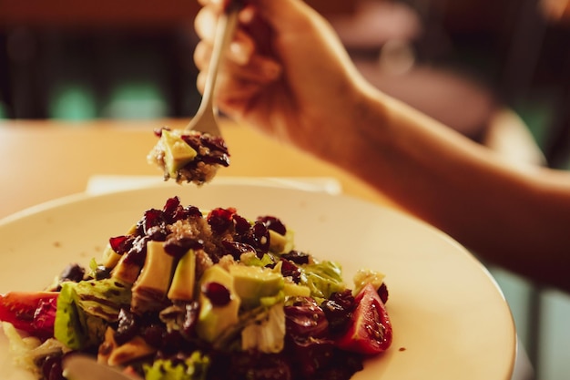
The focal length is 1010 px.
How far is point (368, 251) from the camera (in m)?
0.545
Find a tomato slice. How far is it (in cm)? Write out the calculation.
Position in the image: (368, 324)
Endpoints: (363, 354), (373, 286)
Size in pixels = √((373 - 363)² + (354 - 286)²) = 69 px
Real size ≈ 3.1 cm
Depth = focal length × real size / size in pixels = 1010 × 3.1 / 69 = 45.4 cm
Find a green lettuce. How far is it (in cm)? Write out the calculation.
Position in the image: (88, 311)
Endpoints: (55, 338), (121, 282)
Size in pixels = √((121 - 55)² + (338 - 282)²) = 87 px
Real size ≈ 3.9 cm
Depth = focal length × real size / size in pixels = 1010 × 3.9 / 87 = 45.3 cm
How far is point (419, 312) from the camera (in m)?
0.485
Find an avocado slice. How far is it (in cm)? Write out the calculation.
Position in the image: (217, 313)
Endpoints: (211, 342), (221, 267)
Size in pixels = √((221 - 211)² + (342 - 267)²) = 76 px
Real size ≈ 3.3 cm
Depth = focal length × real size / size in pixels = 1010 × 3.3 / 76 = 43.9 cm
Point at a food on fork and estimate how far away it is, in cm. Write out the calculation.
Position in the image: (188, 155)
Endpoints: (150, 151), (229, 159)
Size in pixels = √((229 - 150)² + (159 - 151)²) = 79 px
Real size ≈ 4.0 cm
Depth = focal length × real size / size in pixels = 1010 × 4.0 / 79 = 51.1 cm
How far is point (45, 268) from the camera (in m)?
0.517
